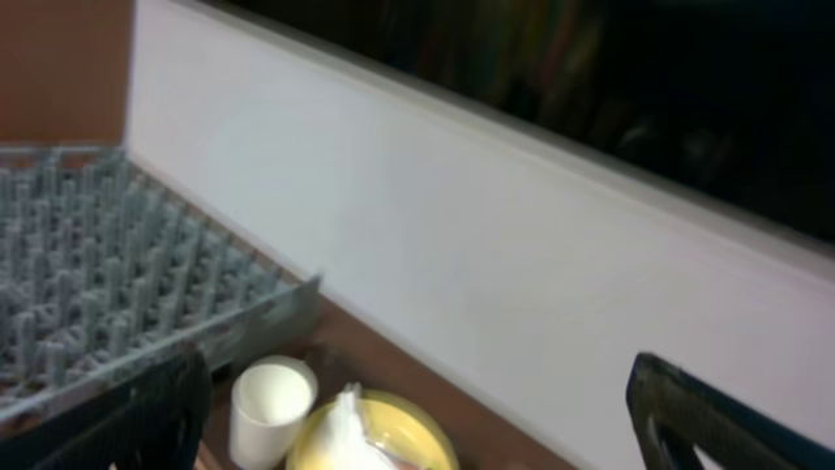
Seen from the camera, the white cup lies at a depth of 43.0 centimeters.
Seen from the wrist camera, the white cup sits off the gripper axis vertically, at 25.3 centimeters down.
Relative to my fingers, the white cup is on my left.
